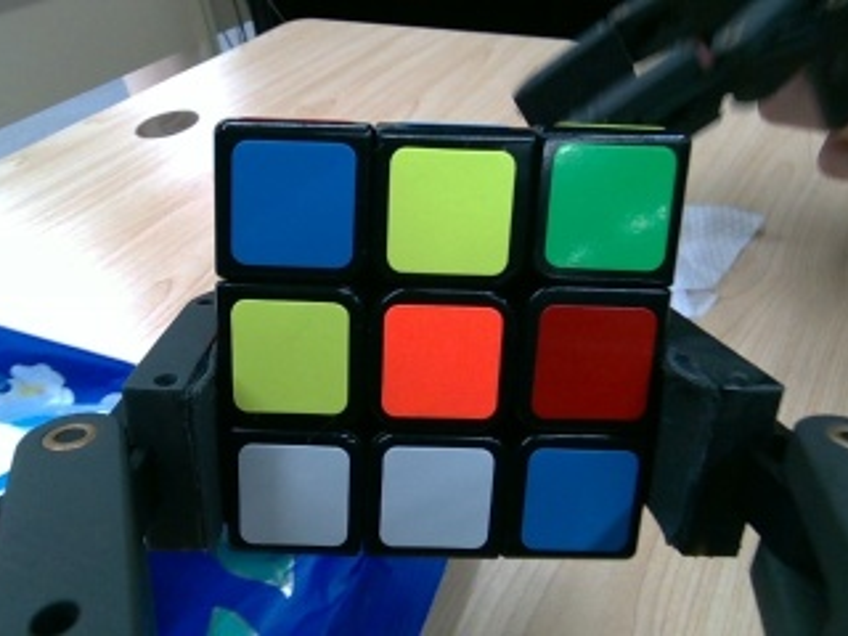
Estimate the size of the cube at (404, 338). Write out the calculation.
Actual span: about 6.2 cm
Edge pixels: (217, 334), (662, 344)
Apparent span = sqrt((662 - 217)^2 + (344 - 334)^2) = 445 px
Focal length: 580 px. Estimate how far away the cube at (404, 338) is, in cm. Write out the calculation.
Distance = focal length * actual span / apparent span = 580 * 6.2 / 445 = 8.1 cm
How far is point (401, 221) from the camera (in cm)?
7.9
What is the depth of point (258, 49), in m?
0.552
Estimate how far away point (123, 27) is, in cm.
156.6
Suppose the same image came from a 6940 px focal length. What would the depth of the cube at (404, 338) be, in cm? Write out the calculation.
Distance = focal length * actual span / apparent span = 6940 * 6.2 / 445 = 96.7 cm
